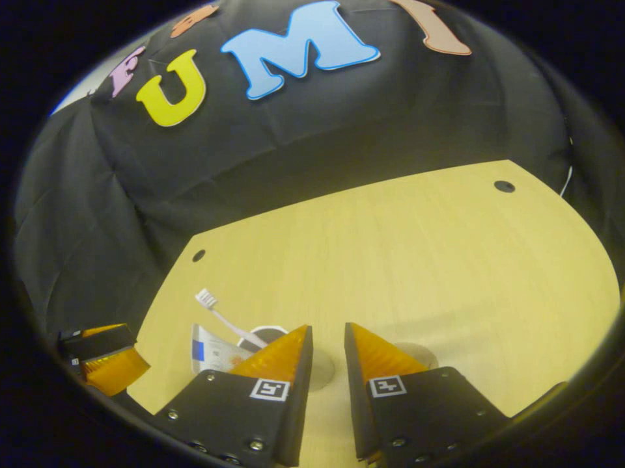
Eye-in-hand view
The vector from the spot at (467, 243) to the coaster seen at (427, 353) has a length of 19.0 cm.
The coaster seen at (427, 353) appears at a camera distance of 16.4 cm.
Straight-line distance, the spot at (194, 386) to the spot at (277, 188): 64.3 cm.
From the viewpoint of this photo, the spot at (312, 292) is 31.5 cm away.
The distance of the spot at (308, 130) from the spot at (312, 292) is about 44.5 cm.
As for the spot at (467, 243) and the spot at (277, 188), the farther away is the spot at (277, 188).
